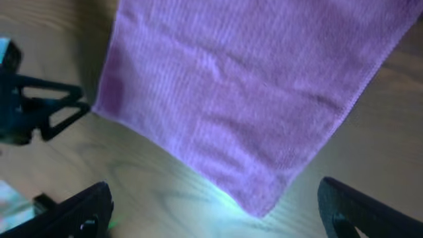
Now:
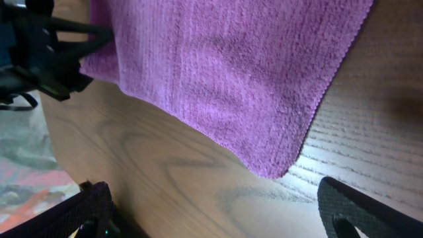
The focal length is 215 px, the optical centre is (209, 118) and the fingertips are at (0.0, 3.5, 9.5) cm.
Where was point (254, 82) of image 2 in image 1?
[258, 161]
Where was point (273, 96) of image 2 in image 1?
[271, 173]
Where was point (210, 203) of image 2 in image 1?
[203, 228]
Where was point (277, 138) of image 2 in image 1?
[268, 196]
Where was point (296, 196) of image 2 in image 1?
[270, 228]
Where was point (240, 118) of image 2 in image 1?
[240, 176]
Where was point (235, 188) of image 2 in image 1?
[228, 220]
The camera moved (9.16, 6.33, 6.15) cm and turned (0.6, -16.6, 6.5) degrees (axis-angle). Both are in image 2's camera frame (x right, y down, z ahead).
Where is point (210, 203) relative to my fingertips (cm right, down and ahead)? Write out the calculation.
Same point in image 1: (203, 228)
Lens distortion: small
Corrected for the turn = (203, 228) rotated by (-0.6, 16.6, -6.5) degrees = (280, 232)
Disparity in x = 280 - 210 = 70 px
Pixels from centre = 280 - 209 = 71 px
Depth = (focal length · move right - pixels from centre · move ahead) / disparity = (215 · 9.16 - 71 · 6.15) / 70 = (1969.4 - 436.65) / 70 = 1532.75 / 70 = 21.9 cm
Right of the camera = (x - centre x) · depth / focal length = (210 - 209) · 21.9 / 215 = 0.1 cm
Down from the camera = (y - centre y) · depth / focal length = (203 - 118) · 21.9 / 215 = 8.7 cm
Offset = (right, down, depth) - fingertips = (0.1, 8.7, 21.9) - (0.0, 3.5, 9.5) = (0.1, 5.2, 12.4) cm
Between the fingers? no
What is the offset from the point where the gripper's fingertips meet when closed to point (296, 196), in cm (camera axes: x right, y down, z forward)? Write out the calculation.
Same point in image 1: (270, 228)
Lens distortion: small
Corrected for the turn = (270, 228) rotated by (-0.6, 16.6, -6.5) degrees = (361, 235)
Disparity in x = 361 - 296 = 65 px
Pixels from centre = 361 - 209 = 152 px
Depth = (focal length · move right - pixels from centre · move ahead) / disparity = (215 · 9.16 - 152 · 6.15) / 65 = (1969.4 - 934.8) / 65 = 1034.6 / 65 = 15.9 cm
Right of the camera = (x - centre x) · depth / focal length = (296 - 209) · 15.9 / 215 = 6.4 cm
Down from the camera = (y - centre y) · depth / focal length = (196 - 118) · 15.9 / 215 = 5.8 cm
Offset = (right, down, depth) - fingertips = (6.4, 5.8, 15.9) - (0.0, 3.5, 9.5) = (6.4, 2.3, 6.4) cm
Between the fingers? no
